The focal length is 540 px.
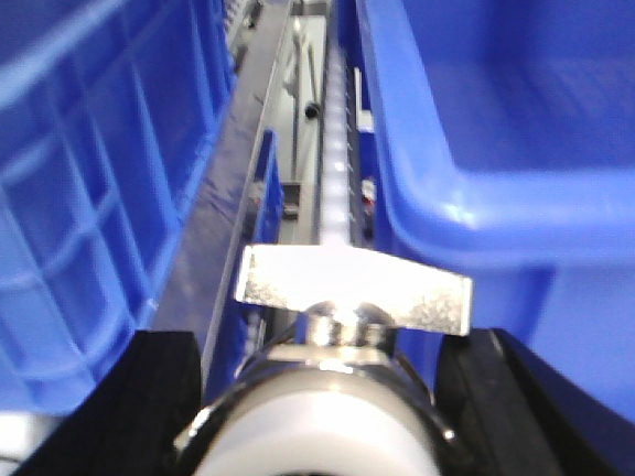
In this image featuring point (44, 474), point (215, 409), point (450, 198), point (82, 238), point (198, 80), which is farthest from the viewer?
point (198, 80)

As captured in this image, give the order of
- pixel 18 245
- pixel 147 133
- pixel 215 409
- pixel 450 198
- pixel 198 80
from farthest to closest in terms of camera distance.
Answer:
pixel 198 80
pixel 147 133
pixel 18 245
pixel 450 198
pixel 215 409

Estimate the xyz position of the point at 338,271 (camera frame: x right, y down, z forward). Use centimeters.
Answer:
(0.4, 0.7, 10.7)

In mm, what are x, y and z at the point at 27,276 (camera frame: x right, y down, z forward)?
(-119, 15, 222)

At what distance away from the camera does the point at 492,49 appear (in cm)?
54.0

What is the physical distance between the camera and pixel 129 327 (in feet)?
0.975

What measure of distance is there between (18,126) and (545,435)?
20.0 cm

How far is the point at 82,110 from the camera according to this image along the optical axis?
248mm

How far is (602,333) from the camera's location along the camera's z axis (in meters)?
0.181

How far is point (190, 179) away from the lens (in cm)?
42.9

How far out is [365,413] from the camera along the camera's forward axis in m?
0.081

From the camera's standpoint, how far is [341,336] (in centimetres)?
10.0

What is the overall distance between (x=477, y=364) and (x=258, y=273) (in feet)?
0.147

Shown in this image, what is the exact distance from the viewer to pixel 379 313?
103mm

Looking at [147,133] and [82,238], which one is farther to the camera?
[147,133]

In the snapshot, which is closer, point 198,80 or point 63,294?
point 63,294

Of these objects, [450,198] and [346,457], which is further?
[450,198]

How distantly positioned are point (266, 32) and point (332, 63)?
122mm

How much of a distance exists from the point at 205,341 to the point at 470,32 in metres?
0.415

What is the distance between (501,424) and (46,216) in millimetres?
201

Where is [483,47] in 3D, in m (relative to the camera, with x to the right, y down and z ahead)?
(0.168, -0.193, 0.541)

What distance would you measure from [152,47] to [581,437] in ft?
1.072

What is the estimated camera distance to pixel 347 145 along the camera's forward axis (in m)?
0.499
